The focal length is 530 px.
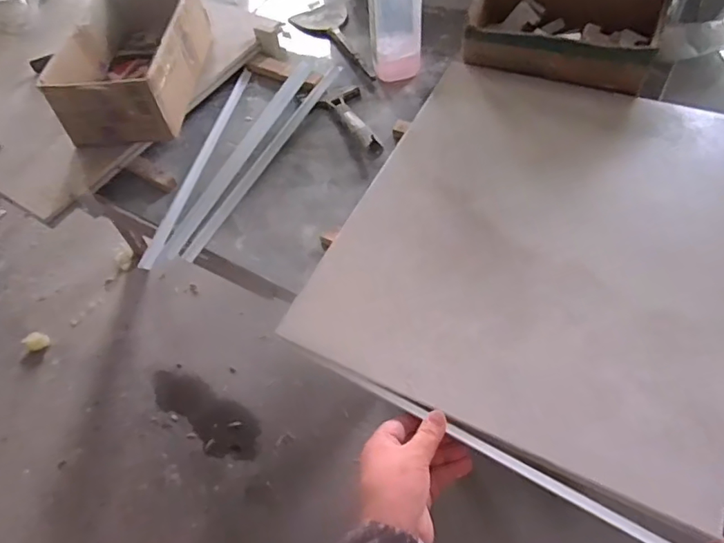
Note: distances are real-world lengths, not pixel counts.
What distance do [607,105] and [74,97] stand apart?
2.433ft

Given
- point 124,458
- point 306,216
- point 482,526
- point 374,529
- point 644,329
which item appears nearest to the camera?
point 374,529

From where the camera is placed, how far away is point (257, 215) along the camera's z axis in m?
0.734

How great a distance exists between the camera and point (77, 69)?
2.509 ft

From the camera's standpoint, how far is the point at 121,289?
1700 mm

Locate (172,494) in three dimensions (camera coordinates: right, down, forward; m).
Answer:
(-0.479, 0.557, 1.329)

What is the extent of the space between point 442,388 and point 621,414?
164 mm

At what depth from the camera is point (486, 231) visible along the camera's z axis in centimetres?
64.5

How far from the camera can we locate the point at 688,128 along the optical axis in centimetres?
70.0

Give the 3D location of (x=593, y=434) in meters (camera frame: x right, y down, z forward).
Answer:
(0.211, 0.148, 0.506)

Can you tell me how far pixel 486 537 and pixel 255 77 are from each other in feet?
3.617

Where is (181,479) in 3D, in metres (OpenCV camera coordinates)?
(-0.464, 0.530, 1.351)

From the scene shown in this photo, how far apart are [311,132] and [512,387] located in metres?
0.488

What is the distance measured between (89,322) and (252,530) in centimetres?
82.9

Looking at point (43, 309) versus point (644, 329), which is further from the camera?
point (43, 309)

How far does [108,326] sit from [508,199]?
55.05 inches

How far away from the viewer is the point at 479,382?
53.7 centimetres

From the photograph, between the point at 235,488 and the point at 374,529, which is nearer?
the point at 374,529

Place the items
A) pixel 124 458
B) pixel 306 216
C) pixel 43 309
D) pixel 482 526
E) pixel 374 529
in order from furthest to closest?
pixel 43 309, pixel 124 458, pixel 482 526, pixel 306 216, pixel 374 529

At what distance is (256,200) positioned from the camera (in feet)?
2.461

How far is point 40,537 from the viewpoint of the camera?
129.1 cm

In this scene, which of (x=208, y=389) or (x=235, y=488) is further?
(x=208, y=389)

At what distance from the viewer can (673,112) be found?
0.720 meters
